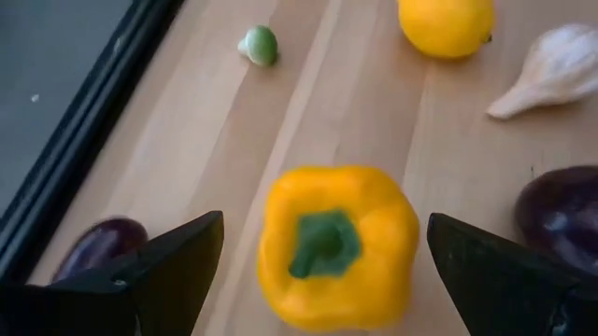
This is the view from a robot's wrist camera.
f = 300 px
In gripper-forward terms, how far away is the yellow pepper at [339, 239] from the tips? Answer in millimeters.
I'd say 7 millimeters.
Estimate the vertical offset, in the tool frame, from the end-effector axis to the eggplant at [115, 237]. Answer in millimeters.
You'd move 43 millimeters down.
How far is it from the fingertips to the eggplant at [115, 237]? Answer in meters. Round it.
About 0.14 meters straight-line.
